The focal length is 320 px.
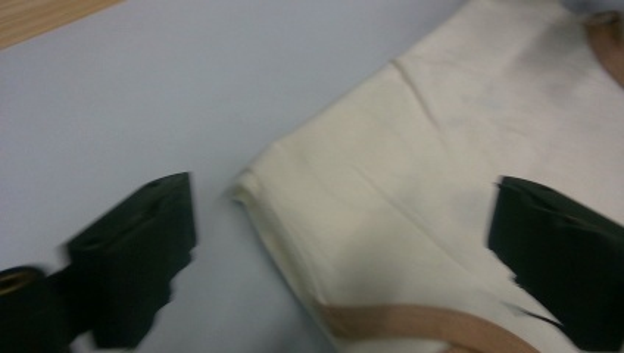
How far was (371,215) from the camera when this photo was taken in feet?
0.485

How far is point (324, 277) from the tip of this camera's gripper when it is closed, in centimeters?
4.0

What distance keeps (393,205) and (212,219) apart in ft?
0.274

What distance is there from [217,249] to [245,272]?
0.016 meters

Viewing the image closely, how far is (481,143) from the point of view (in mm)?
174

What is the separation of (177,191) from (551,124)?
205mm

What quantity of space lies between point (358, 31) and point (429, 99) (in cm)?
6.9

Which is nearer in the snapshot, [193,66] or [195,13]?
[193,66]

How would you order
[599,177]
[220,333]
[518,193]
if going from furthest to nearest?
[599,177]
[220,333]
[518,193]

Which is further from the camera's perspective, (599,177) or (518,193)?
(599,177)

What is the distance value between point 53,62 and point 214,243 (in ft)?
0.487

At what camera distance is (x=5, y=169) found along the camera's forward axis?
5.80 inches

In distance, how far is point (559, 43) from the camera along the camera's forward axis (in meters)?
0.222

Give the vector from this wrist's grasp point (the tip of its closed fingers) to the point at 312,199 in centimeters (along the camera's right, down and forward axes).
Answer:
(-0.9, 0.3, 3.7)

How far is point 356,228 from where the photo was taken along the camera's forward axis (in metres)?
0.144

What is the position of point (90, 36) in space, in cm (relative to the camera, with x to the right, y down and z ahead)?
(-13.6, -8.6, 19.4)

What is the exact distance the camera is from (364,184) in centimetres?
15.6

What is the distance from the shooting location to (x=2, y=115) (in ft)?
0.530

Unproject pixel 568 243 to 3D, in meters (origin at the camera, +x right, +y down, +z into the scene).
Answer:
(0.053, 0.014, 0.066)

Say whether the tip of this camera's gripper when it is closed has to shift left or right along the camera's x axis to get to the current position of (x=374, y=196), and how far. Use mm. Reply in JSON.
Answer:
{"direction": "right", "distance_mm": 20}

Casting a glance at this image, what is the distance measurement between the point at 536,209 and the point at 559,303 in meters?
0.021

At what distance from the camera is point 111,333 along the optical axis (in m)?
0.061

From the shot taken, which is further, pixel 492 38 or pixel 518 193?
pixel 492 38

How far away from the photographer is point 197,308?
0.408 feet

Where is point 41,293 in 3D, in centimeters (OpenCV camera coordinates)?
(-4.4, 1.9, 5.2)

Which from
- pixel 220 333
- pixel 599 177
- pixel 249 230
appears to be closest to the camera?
pixel 220 333

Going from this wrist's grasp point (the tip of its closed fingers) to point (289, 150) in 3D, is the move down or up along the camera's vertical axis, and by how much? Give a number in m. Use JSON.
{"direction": "up", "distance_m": 0.021}
